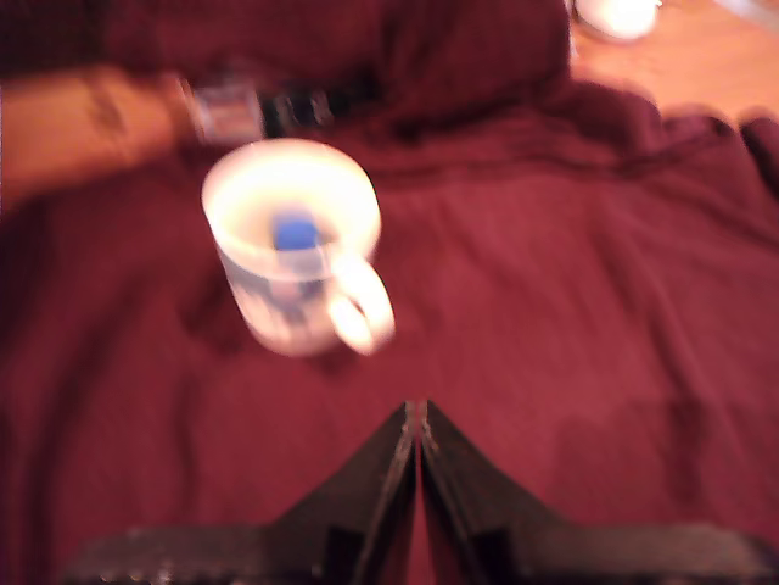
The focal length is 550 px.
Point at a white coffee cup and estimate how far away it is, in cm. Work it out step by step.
Pixel: (301, 299)
Opposite edges: (221, 260), (377, 239)
Size in the image = √((377 − 221)² + (260 − 239)²) = 157 px
Real size ≈ 7.6 cm
Distance = focal length × real size ÷ size in the image = 550 × 7.6 ÷ 157 = 26.6 cm
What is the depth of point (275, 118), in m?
0.389
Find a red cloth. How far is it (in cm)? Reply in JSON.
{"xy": [577, 262], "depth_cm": 37.2}
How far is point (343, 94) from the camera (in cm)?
39.2
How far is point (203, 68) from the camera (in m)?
0.331
